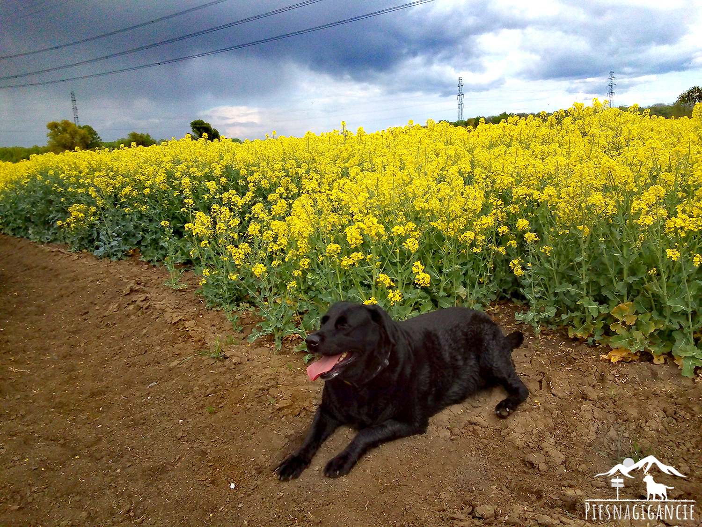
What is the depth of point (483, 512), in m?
2.346
